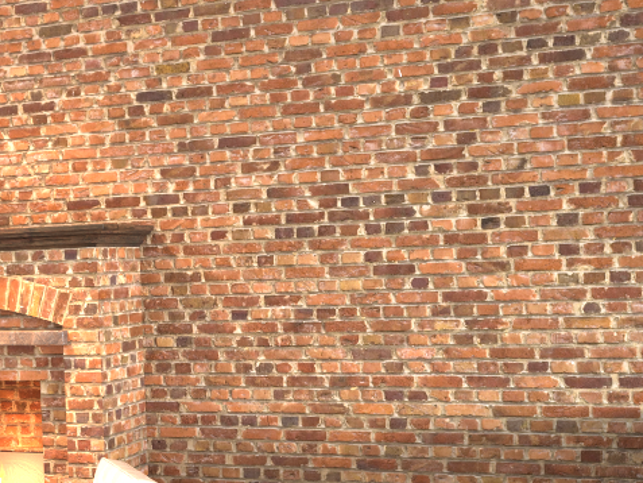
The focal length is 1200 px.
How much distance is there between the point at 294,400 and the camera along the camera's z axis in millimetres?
6801

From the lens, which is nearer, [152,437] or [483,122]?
[483,122]

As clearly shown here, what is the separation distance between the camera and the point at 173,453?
702 cm

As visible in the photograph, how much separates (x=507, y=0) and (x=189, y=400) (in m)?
2.85

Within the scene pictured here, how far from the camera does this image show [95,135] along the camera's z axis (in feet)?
23.6

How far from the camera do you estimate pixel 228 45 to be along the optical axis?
22.7 ft

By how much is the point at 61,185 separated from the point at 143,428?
1571mm

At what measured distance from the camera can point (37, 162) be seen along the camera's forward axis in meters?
7.31

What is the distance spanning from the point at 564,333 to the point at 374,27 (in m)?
1.95

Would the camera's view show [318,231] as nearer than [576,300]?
No

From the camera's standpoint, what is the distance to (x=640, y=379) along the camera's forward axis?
6.25 metres

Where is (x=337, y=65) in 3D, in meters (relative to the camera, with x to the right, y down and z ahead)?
(0.08, -0.97, 6.74)

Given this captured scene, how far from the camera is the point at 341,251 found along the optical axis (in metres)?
6.72

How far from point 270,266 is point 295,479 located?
4.03 feet

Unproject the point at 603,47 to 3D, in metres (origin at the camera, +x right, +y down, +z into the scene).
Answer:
(1.42, -0.98, 6.32)

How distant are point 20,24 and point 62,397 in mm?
2343

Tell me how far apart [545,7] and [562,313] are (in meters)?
1.59

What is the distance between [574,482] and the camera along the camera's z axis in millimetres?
6336

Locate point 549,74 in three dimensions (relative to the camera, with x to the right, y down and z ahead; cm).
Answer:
(117, -86, 640)

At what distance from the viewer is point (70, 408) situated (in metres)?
6.63
